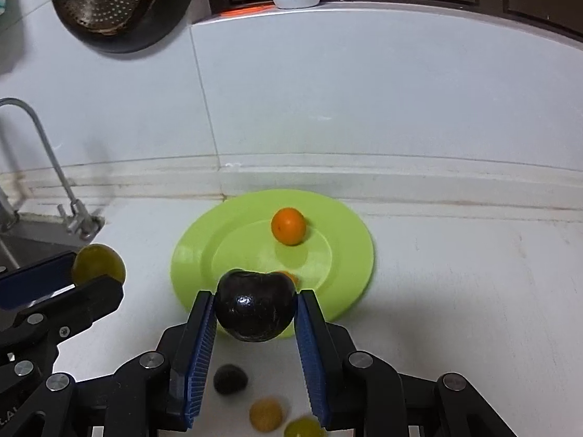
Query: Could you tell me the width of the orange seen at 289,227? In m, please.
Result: I'd estimate 0.038 m.
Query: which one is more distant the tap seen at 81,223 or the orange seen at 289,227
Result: The tap sits farther back.
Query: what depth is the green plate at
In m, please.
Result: 0.325 m or so.
